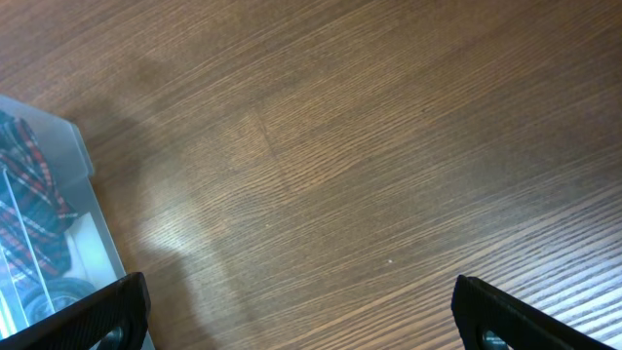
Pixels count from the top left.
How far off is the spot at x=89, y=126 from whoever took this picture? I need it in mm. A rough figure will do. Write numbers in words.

Three hundred forty-five millimetres

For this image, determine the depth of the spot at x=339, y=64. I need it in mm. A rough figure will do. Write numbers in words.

Three hundred twelve millimetres

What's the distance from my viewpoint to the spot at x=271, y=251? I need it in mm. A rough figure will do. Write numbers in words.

Three hundred nine millimetres

